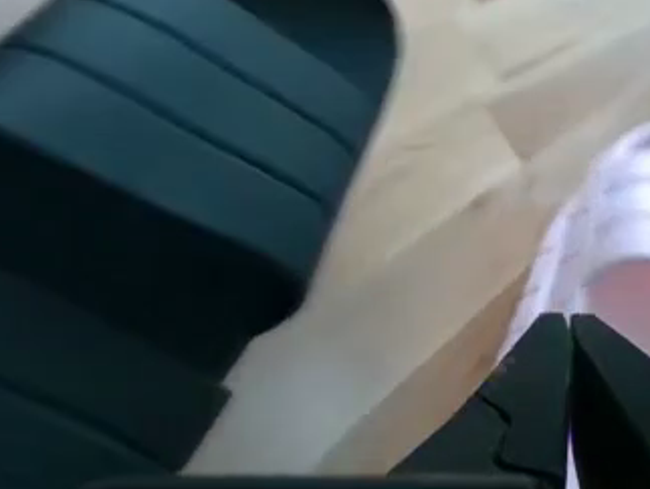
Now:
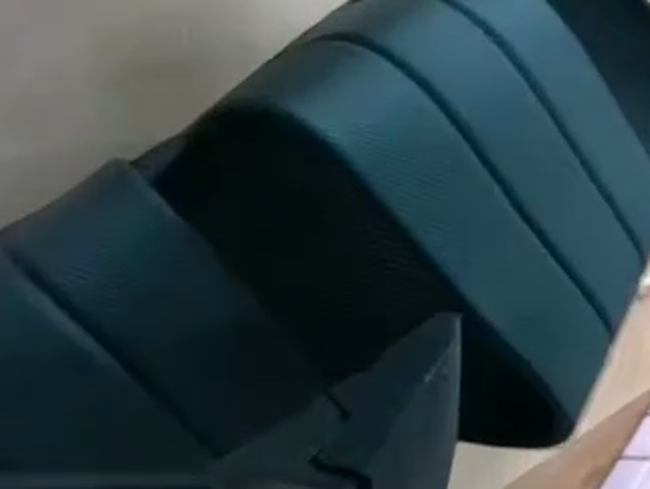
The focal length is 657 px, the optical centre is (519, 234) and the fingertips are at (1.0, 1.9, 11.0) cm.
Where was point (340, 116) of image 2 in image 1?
[7, 104]
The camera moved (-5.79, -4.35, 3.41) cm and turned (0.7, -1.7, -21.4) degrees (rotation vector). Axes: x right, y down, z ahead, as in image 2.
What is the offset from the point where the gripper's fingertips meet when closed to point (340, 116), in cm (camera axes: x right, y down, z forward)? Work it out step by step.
Same point in image 1: (7, 104)
Lens distortion: small
With the camera's turn undone = (7, 104) rotated by (-0.7, 1.7, 21.4) degrees = (118, -55)
Disparity in x = 118 − 340 = -222 px
Pixels from centre = 118 − 519 = -401 px
Depth = (focal length × move right − pixels from centre × move ahead) ÷ disparity = (657 × (-5.79) − (-401) × 3.41) ÷ (-222) = (-3804.03 − (-1367.41)) ÷ (-222) = -2436.62 ÷ (-222) = 11.0 cm
Right of the camera = (x − centre x) × depth ÷ focal length = (340 − 519) × 11.0 ÷ 657 = -3.0 cm
Down from the camera = (y − centre y) × depth ÷ focal length = (116 − 234) × 11.0 ÷ 657 = -2.0 cm
From the fingertips = (right, down, depth) − fingertips = (-3.0, -2.0, 11.0) − (1.0, 1.9, 11.0) = (-4.0, -3.9, 0.0) cm
Is that point where the fingertips would close? no
